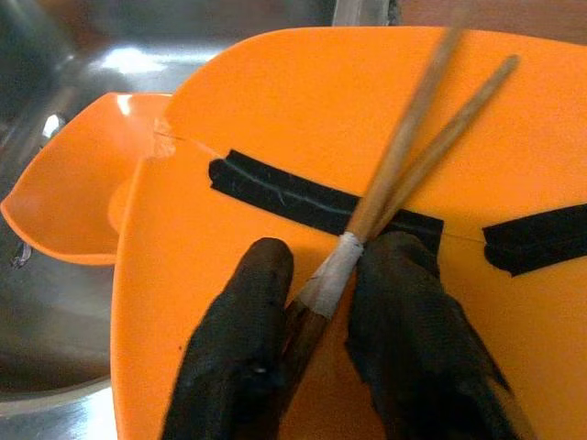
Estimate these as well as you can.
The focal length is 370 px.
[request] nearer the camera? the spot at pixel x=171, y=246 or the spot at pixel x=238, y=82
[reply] the spot at pixel x=171, y=246
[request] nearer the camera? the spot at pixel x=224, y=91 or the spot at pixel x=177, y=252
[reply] the spot at pixel x=177, y=252
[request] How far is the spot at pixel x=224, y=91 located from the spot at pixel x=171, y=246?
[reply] 0.063 m
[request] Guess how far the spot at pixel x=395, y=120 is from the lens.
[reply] 0.134 m
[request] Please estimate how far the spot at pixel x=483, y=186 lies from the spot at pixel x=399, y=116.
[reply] 0.038 m
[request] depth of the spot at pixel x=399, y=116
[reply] 0.135 m
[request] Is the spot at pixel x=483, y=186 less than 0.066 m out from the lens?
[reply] no
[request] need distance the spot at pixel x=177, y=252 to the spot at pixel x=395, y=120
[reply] 0.089 m
